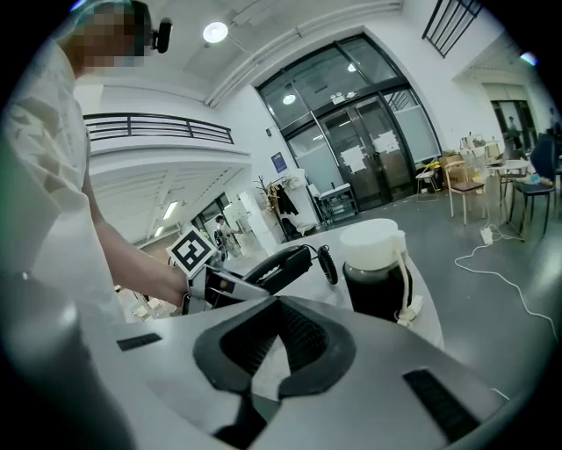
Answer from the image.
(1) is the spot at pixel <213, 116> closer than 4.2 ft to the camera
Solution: no
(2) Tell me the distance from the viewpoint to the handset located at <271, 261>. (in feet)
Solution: 0.8
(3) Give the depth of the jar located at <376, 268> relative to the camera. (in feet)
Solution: 0.4
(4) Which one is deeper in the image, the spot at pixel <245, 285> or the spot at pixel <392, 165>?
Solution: spot at pixel <392, 165>
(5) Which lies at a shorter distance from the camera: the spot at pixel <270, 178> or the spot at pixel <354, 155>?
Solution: spot at pixel <354, 155>
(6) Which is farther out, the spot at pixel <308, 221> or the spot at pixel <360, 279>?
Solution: spot at pixel <308, 221>
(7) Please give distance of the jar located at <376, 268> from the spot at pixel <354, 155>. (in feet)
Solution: 10.9
